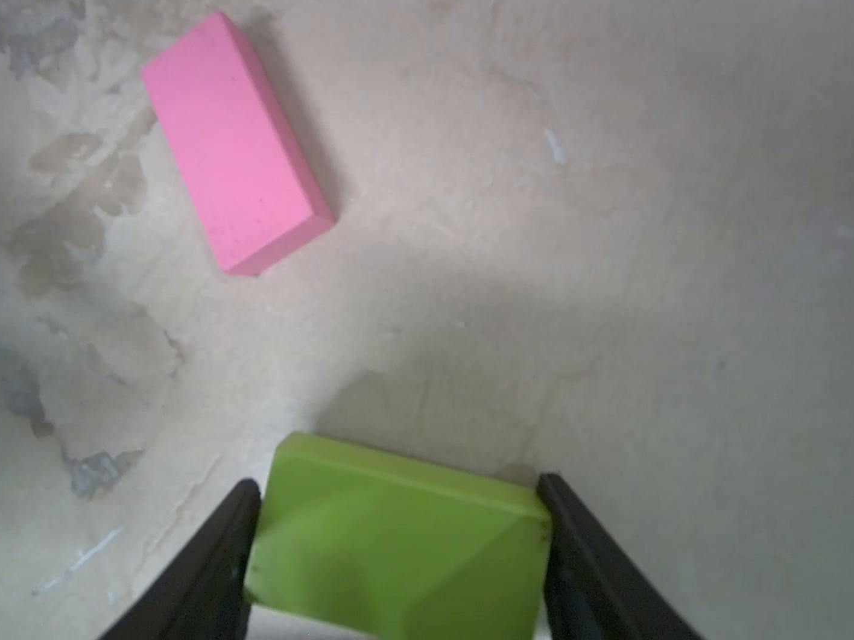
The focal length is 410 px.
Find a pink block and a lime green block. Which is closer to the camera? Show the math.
Pink block: pixel (248, 176), depth: about 10.4 cm
Lime green block: pixel (401, 548), depth: about 8.4 cm
Depths: 8.4 < 10.4
Closer to the camera: lime green block
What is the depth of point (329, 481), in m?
0.087
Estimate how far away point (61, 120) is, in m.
0.137
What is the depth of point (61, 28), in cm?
13.9
